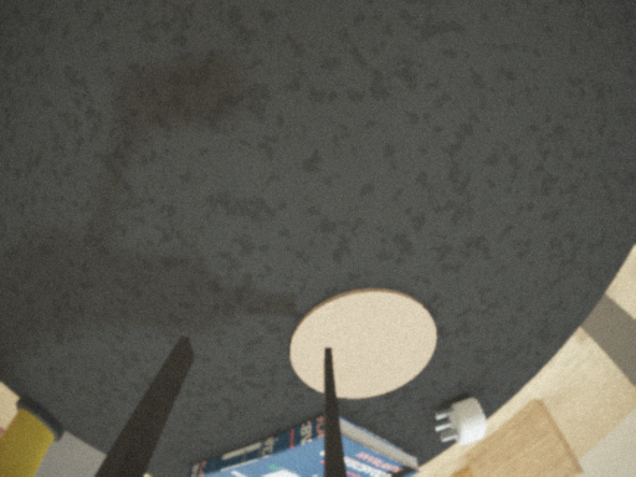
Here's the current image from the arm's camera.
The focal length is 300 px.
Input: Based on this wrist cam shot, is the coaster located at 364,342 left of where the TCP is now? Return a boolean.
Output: false
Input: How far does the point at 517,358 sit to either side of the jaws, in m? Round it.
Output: 0.20 meters right
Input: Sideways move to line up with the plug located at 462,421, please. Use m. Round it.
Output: 0.15 meters right
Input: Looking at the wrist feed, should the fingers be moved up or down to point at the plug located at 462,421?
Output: down
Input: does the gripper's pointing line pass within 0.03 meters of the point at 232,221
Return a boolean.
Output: false
